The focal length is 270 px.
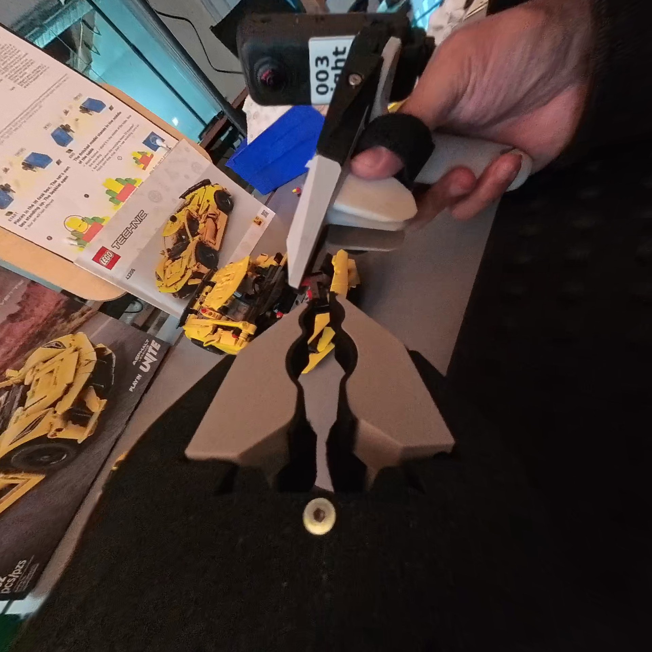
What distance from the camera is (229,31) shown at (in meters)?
1.08

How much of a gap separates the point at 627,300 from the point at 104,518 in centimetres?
19.0

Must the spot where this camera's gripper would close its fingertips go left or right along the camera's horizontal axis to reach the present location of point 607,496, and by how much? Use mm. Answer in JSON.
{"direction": "right", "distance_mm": 96}

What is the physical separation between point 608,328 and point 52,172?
2.199 ft

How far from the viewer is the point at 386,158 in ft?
0.44

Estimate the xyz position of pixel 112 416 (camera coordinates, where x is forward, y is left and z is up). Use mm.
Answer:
(451, 351, -149)

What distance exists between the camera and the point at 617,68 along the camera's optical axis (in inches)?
4.89

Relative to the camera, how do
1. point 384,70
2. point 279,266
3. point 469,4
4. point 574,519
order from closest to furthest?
1. point 574,519
2. point 384,70
3. point 279,266
4. point 469,4

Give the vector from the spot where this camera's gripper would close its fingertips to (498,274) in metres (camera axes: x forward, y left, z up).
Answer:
(0.009, -0.102, 0.016)

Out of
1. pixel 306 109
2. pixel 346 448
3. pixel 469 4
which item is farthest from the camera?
pixel 469 4

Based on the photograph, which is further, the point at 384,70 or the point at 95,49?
the point at 95,49

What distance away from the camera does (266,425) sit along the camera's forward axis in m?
0.07

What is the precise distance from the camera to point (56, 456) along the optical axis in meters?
0.40

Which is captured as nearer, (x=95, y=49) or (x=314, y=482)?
(x=314, y=482)

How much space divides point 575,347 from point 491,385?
0.04 metres

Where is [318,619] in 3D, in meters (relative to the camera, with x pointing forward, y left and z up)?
(0.039, 0.001, -0.042)

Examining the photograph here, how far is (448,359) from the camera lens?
17.4 cm

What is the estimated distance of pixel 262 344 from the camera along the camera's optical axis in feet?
0.33

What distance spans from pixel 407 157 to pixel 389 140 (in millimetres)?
12

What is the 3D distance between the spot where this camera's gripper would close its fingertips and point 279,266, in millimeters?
154

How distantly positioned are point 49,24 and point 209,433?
514.6 cm

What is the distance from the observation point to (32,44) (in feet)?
1.45

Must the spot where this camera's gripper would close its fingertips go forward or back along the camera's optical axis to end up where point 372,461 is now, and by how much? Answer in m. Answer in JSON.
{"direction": "back", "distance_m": 0.082}

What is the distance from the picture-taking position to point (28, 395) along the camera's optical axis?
0.39 m

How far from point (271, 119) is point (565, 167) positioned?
588 millimetres

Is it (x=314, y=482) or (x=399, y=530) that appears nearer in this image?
(x=399, y=530)

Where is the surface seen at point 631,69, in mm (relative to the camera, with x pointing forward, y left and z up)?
(123, -137, 115)
